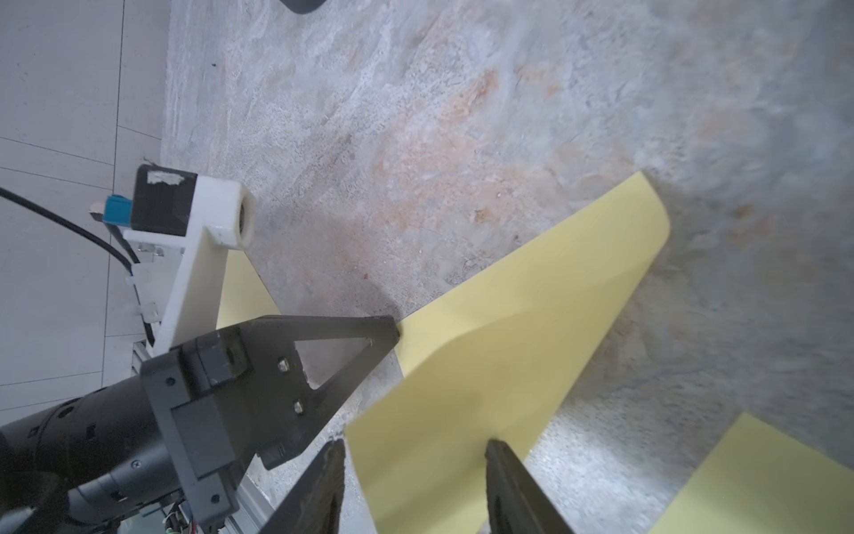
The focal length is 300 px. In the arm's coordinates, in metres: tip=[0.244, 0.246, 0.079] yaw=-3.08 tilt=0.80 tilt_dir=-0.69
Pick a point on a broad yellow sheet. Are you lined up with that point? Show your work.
Broad yellow sheet: pixel (766, 486)
Spot straight below the gripper: (498, 398)
Gap right in the picture ≈ 0.090 m
Gap up in the picture ≈ -0.010 m
Picture right, in the arm's axes = (cos(yaw), sin(yaw)) = (cos(-3.08), sin(-3.08)) = (-0.998, -0.062)
Picture up, in the arm's axes = (-sin(yaw), cos(yaw)) = (0.062, -0.998)
Move = gap right × picture right + gap up × picture up = 0.090 × (-0.998, -0.062) + (-0.010) × (0.062, -0.998) = (-0.090, 0.004) m
Target = tip + move = (0.244, 0.246) + (-0.090, 0.004) = (0.154, 0.250) m
Length of the move = √((-0.090)² + 0.004²) = 0.090 m
Lined up (within 0.02 m)? 0.090 ≥ 0.02, so no
